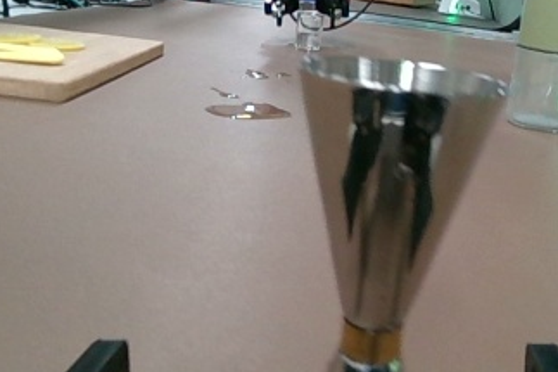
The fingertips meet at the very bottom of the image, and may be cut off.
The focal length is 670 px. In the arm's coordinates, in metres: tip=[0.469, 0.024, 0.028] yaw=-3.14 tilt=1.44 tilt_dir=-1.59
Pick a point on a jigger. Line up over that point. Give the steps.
Jigger: at (380, 269)
Going straight down, the gripper lands at: (330, 356)
Gap right in the image: about 0.009 m
Gap up in the image: about -0.016 m, ignoring height (the point only appears above the landing spot because of the viewpoint)
Image right, in the arm's axes = (cos(yaw), sin(yaw)) = (cos(-3.14), sin(-3.14)) = (-1.000, -0.002)
Image up, in the arm's axes = (-sin(yaw), cos(yaw)) = (0.002, -1.000)
Move = gap right * image right + gap up * image up = 0.009 * (-1.000, -0.002) + (-0.016) * (0.002, -1.000) = (-0.009, 0.016) m
New position = tip + move = (0.469, 0.024) + (-0.009, 0.016) = (0.460, 0.040) m
Distance to move = sqrt((-0.009)^2 + 0.016^2) = 0.018 m
Lined up before moving (within 0.02 m)? 0.018 < 0.02, so yes
